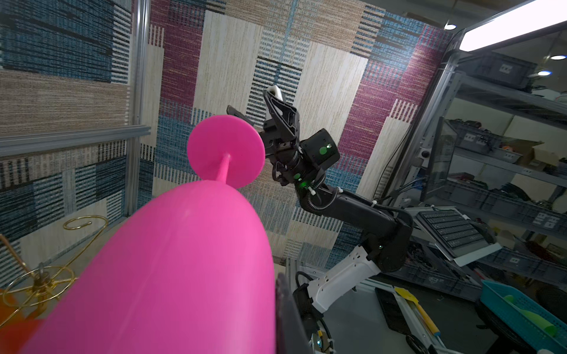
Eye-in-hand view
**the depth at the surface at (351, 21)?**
about 63.3 centimetres

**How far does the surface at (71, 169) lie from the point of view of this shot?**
about 60.8 centimetres

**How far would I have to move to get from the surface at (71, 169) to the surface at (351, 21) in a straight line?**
about 97.6 centimetres

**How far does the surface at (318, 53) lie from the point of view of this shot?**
about 66.4 centimetres

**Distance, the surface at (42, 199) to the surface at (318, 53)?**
about 91.4 centimetres

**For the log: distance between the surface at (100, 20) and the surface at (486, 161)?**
about 276.8 centimetres

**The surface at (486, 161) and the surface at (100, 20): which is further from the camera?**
the surface at (486, 161)

